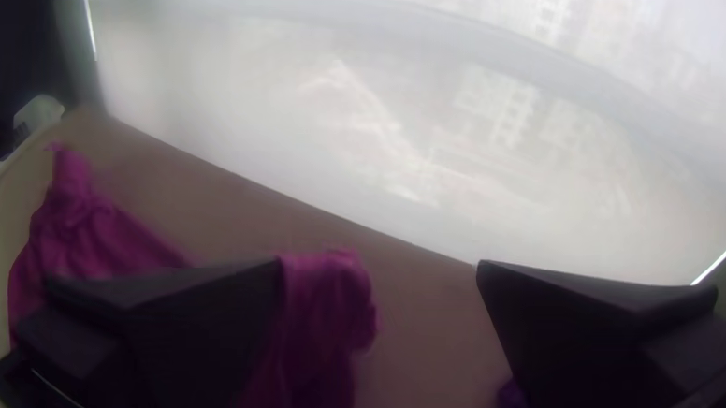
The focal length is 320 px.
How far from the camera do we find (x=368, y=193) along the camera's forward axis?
627 millimetres

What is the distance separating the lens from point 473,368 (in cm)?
27.1

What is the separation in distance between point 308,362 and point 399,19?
41.8 cm

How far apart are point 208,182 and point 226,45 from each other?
29.9 centimetres

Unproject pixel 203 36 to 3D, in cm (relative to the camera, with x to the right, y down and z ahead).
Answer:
(-32.7, -32.8, 52.5)

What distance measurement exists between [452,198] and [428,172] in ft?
0.219

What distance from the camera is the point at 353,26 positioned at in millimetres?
412

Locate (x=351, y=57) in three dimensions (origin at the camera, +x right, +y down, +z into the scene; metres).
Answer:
(-0.020, -0.219, 0.448)

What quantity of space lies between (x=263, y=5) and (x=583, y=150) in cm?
55.2

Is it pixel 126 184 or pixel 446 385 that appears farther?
pixel 126 184

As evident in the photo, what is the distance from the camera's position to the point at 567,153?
1.319 ft

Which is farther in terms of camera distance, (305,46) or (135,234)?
(305,46)

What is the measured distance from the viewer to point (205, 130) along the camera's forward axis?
714 mm

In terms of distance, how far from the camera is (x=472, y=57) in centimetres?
37.5

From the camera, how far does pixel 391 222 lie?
2.149 feet

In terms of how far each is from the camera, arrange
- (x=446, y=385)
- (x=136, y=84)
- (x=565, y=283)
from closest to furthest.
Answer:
(x=565, y=283) → (x=446, y=385) → (x=136, y=84)

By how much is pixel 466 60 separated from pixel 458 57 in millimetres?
11

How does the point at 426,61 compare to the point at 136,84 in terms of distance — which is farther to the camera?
the point at 136,84

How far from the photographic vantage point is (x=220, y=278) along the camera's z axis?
7.0 centimetres

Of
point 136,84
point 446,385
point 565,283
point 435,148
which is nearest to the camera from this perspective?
point 565,283

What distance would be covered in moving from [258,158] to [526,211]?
563 millimetres

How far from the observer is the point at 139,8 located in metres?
0.531

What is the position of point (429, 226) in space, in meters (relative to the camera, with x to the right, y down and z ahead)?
(0.131, 0.046, 0.621)
